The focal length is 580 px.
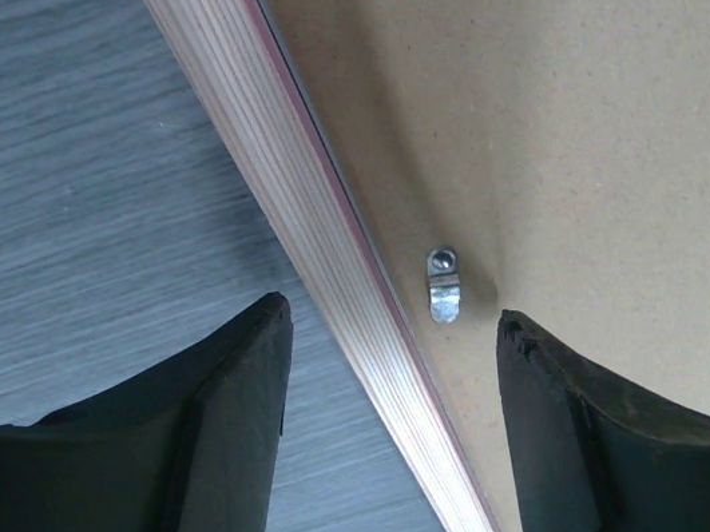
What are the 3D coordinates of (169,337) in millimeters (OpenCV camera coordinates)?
(-51, 20, 166)

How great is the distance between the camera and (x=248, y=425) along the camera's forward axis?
11.1cm

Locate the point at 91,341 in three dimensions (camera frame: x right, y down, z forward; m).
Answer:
(-0.071, 0.020, 0.165)

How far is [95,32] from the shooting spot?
0.115m

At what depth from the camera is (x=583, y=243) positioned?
0.153 metres

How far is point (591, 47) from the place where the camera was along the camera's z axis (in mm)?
119

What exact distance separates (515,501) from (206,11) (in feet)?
0.690

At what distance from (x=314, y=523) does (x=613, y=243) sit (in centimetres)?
15.8

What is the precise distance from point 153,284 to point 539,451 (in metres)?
0.104

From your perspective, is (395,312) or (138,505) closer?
(138,505)

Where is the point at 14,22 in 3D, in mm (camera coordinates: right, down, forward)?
(-64, -46, 113)

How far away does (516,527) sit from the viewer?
0.809 ft

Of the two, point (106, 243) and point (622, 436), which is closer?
point (622, 436)

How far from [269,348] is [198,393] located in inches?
1.48

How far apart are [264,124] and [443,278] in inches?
2.49

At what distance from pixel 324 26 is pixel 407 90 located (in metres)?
0.022

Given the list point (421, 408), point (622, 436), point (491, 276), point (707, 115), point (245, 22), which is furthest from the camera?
point (421, 408)

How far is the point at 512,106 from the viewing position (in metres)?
0.127

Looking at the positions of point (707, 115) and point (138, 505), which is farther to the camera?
point (707, 115)

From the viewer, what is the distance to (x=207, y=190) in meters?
0.138

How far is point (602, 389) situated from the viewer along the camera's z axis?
86mm

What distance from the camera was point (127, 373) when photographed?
6.82 inches

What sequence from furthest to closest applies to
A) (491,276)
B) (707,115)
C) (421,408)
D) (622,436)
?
(421,408) > (491,276) > (707,115) > (622,436)
